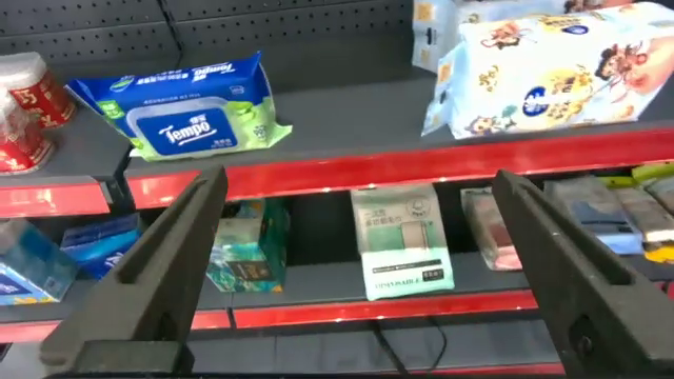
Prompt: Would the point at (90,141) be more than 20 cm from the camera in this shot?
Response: Yep

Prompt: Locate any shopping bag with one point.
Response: I can't find the shopping bag in this picture.

